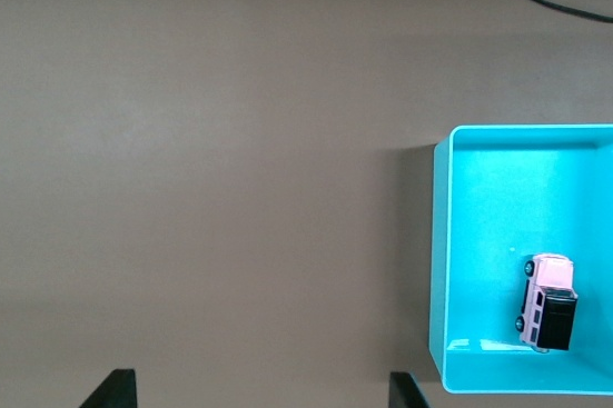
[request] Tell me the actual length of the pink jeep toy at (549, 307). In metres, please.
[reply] 0.132 m
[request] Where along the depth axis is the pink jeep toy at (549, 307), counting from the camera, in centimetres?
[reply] 56.5 cm
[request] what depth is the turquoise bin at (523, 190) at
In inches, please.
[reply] 23.4 in
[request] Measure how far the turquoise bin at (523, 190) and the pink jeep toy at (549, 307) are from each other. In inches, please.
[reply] 6.3 in
